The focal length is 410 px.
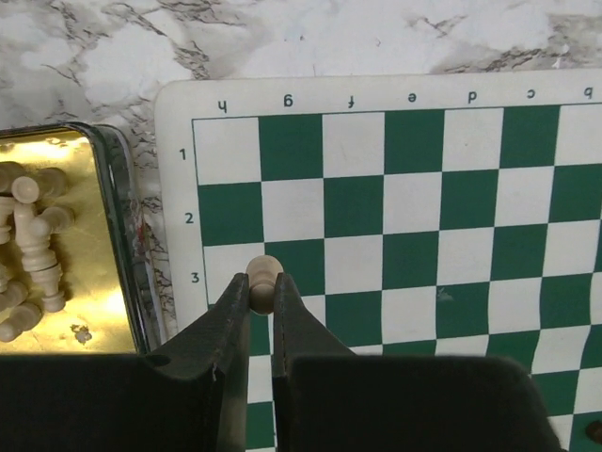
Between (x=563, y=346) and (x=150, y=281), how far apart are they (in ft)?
0.932

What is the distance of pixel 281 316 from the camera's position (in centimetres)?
10.0

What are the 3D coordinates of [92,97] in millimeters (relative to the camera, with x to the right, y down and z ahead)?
(-116, -71, 220)

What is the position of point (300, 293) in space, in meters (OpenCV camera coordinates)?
(-0.001, 0.043, 0.259)

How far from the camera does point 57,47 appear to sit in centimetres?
21.3

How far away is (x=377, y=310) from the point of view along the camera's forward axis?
0.878 feet

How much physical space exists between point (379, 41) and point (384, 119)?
43 mm

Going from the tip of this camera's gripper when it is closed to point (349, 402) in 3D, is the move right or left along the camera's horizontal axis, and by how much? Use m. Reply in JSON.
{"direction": "right", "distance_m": 0.017}

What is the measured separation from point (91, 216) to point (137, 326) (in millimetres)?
75

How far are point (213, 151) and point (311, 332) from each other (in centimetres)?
16.7

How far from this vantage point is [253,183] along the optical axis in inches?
9.47

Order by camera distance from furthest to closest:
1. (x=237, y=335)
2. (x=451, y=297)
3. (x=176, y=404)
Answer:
(x=451, y=297), (x=237, y=335), (x=176, y=404)

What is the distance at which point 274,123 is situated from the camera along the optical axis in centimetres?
23.5

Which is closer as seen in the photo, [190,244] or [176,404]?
[176,404]

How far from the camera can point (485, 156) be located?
0.256 m

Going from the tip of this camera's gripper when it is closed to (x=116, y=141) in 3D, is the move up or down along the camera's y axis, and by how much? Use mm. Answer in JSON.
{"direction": "up", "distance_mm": 64}

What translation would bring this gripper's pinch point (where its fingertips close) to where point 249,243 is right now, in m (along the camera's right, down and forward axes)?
(-0.018, -0.010, 0.099)

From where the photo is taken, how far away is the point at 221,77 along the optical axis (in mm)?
227

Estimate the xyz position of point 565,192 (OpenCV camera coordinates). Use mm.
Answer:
(170, -21, 268)

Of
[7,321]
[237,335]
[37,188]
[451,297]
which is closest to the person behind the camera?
[237,335]

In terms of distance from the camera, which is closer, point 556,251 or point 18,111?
point 18,111

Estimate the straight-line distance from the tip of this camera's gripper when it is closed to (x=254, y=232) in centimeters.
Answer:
10.1

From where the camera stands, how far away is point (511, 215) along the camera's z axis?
0.873 ft

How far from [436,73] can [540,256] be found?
13.9cm

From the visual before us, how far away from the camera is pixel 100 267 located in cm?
23.7

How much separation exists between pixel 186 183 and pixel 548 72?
22.6cm

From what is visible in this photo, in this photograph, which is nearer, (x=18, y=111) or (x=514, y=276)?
(x=18, y=111)
